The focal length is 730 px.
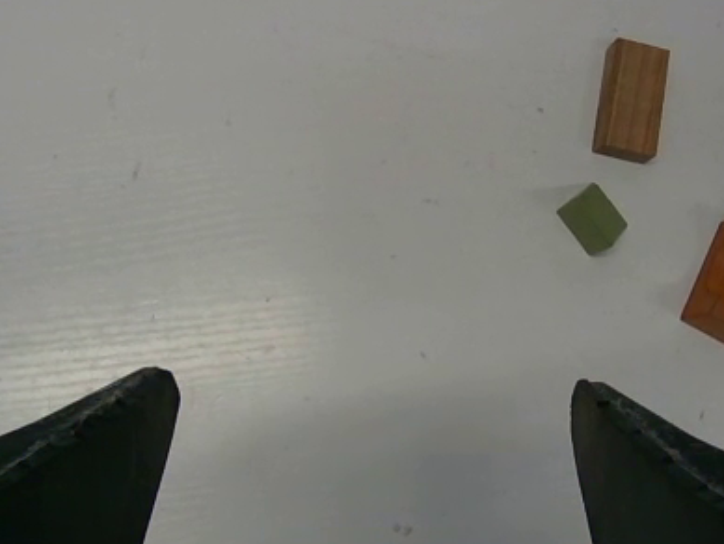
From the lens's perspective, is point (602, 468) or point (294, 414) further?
point (294, 414)

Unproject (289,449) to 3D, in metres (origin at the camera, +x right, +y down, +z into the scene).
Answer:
(-0.034, 0.083, 0.341)

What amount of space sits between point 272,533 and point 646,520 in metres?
0.261

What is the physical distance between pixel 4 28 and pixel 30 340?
0.489 ft

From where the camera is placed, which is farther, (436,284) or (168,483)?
(436,284)

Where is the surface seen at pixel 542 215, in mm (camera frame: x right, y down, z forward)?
(93, -29, 372)

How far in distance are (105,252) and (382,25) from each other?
0.178 meters

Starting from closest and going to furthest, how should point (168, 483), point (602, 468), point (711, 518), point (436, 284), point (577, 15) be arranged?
point (711, 518), point (602, 468), point (168, 483), point (436, 284), point (577, 15)

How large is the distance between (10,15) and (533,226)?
0.273 metres

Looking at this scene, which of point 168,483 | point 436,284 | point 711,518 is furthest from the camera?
point 436,284

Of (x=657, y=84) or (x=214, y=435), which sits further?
(x=657, y=84)

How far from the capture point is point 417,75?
1.238 feet

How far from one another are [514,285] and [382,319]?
6.9 centimetres

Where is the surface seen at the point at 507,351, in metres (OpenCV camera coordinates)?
(0.072, 0.039, 0.359)

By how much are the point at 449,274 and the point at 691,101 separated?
16.7 centimetres

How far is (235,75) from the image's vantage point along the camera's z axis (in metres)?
0.368

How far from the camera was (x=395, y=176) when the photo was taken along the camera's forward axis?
1.206 ft

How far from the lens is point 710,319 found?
360mm

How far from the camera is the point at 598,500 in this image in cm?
12.5

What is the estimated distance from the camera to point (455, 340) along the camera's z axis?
35.7cm

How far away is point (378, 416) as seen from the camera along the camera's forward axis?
0.347 metres

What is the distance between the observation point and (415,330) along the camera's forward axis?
356 millimetres

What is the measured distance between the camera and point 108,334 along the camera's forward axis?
0.341 metres
